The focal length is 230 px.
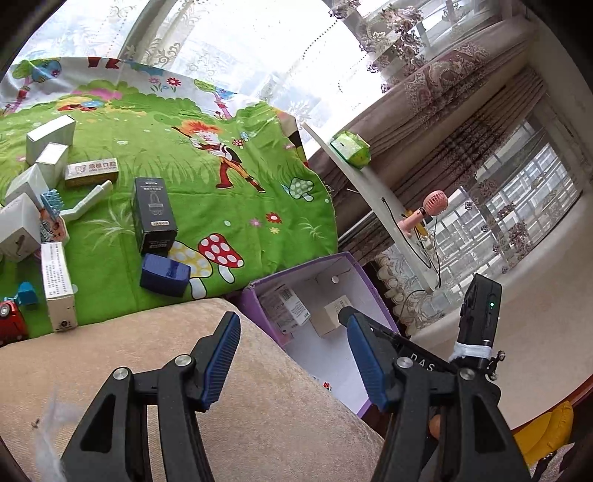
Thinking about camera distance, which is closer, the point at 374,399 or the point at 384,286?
the point at 374,399

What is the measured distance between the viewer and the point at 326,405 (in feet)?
0.540

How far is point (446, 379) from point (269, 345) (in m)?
0.164

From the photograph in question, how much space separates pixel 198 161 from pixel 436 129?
1270 millimetres

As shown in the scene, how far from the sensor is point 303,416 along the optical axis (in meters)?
0.139

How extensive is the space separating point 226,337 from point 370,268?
1.905 m

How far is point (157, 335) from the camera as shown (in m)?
0.136

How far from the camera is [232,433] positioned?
3.90 inches

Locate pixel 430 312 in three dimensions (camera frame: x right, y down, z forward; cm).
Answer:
(110.5, 44.8, 154.9)

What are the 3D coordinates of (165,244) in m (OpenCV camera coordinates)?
(-0.136, -0.013, 0.218)

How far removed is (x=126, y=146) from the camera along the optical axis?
0.263m

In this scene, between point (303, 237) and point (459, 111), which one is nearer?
point (303, 237)

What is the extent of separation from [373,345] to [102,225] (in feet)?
0.894

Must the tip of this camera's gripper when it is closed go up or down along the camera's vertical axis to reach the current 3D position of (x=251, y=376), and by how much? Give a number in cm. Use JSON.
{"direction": "down", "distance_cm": 5.2}

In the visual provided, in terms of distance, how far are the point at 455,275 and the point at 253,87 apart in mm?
1859

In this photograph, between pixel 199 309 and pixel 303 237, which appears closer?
pixel 199 309

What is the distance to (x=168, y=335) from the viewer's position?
14.2 cm

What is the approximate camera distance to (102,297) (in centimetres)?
15.5

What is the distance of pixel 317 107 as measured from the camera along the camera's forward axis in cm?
77.1

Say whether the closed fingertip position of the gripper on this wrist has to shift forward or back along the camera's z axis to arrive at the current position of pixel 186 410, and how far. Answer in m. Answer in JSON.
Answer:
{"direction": "back", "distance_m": 0.079}

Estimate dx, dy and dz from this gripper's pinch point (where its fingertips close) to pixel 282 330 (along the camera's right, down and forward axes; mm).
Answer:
(-16, 86, 231)

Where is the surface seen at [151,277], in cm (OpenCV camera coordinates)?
(-12.9, 1.9, 18.2)

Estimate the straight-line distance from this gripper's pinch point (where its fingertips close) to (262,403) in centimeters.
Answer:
6.7

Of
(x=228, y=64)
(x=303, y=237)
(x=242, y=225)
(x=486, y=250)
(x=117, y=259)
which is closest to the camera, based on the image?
(x=117, y=259)

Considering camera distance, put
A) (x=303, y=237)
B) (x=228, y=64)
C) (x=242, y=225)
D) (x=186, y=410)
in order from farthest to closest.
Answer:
(x=228, y=64) → (x=303, y=237) → (x=242, y=225) → (x=186, y=410)

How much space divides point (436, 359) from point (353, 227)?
2.913 feet

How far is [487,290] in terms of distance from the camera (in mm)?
141
